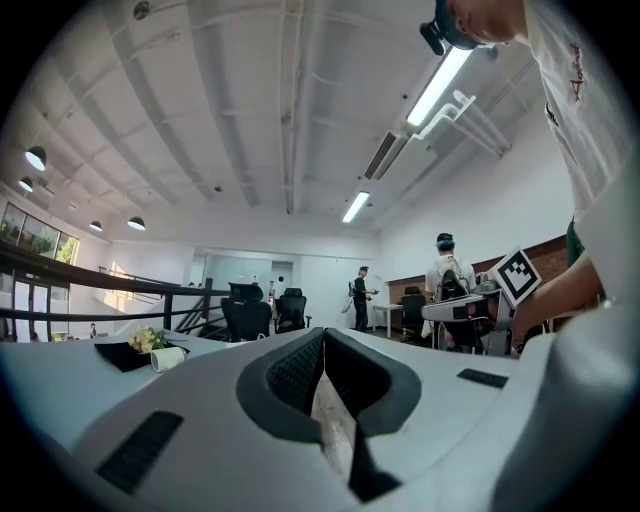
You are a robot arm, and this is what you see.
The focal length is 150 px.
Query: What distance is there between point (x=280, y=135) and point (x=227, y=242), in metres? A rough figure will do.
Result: 3.25 metres
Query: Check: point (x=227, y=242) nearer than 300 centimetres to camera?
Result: no
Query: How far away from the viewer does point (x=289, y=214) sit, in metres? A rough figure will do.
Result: 4.47 metres
